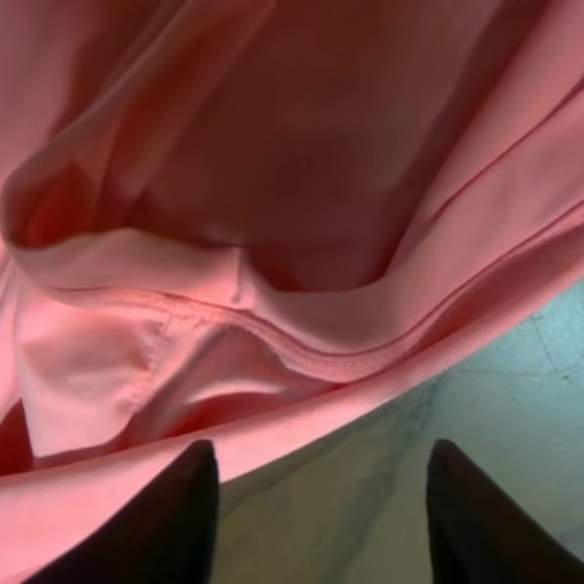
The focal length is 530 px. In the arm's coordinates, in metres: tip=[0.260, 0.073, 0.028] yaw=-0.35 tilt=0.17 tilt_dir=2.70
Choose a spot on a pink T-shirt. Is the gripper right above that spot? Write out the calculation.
Pink T-shirt: at (188, 213)
Where the gripper would land: (340, 408)
Offset right in the picture ≈ -0.037 m
Offset up in the picture ≈ 0.038 m
Picture right, in the arm's axes = (cos(yaw), sin(yaw)) = (cos(-0.35), sin(-0.35)) = (0.939, -0.343)
Picture up, in the arm's axes = (-sin(yaw), cos(yaw)) = (0.343, 0.939)
Move = offset right × picture right + offset up × picture up = -0.037 × (0.939, -0.343) + 0.038 × (0.343, 0.939) = (-0.022, 0.048) m
Target = tip + move = (0.260, 0.073) + (-0.022, 0.048) = (0.238, 0.121) m
Length of the move = √((-0.022)² + 0.048²) = 0.053 m
Lined up (within 0.02 m)? 0.053 ≥ 0.02, so no
